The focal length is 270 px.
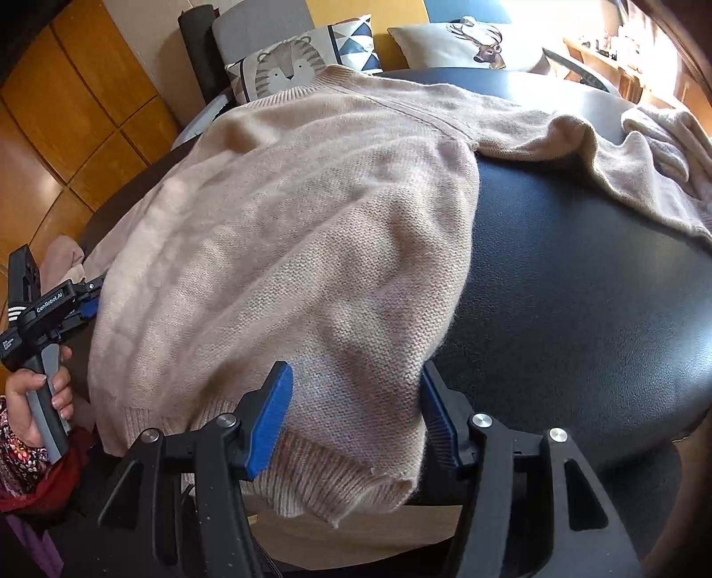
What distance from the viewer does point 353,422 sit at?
116mm

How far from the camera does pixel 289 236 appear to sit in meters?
0.184

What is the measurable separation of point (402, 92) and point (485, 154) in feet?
0.554

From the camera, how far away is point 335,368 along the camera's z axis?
0.422ft

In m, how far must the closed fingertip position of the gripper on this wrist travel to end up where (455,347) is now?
0.056

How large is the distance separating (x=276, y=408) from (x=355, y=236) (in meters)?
0.099

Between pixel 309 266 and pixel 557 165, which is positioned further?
pixel 557 165

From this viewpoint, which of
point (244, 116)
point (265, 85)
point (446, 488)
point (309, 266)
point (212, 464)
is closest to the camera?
point (212, 464)

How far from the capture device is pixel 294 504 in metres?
0.114

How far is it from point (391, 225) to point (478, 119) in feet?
0.632

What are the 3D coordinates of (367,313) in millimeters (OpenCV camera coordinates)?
(8, 8, 135)

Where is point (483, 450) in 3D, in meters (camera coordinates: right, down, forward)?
(0.038, 0.043, 0.063)

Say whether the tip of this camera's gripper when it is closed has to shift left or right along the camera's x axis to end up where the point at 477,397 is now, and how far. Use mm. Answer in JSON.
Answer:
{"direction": "right", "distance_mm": 63}

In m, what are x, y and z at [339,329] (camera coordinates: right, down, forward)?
(-0.006, 0.016, 0.135)

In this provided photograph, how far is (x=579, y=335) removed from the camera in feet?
0.377

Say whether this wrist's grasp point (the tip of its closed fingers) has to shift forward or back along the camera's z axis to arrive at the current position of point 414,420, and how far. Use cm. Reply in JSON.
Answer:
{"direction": "back", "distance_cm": 2.1}

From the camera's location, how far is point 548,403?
106mm

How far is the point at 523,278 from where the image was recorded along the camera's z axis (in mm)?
141

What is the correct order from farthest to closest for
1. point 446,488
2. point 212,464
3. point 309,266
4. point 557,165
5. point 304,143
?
point 304,143, point 557,165, point 309,266, point 446,488, point 212,464

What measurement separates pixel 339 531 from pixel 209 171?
37.1 centimetres

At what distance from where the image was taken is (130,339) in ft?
0.574

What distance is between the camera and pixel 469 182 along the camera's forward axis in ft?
0.538

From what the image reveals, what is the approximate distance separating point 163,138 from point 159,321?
1421mm

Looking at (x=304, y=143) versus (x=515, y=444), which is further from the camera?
(x=304, y=143)

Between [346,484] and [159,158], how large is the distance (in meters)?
1.501

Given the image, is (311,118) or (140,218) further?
(140,218)

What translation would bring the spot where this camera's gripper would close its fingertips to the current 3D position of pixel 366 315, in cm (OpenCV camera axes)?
(0.7, -2.8, 0.5)
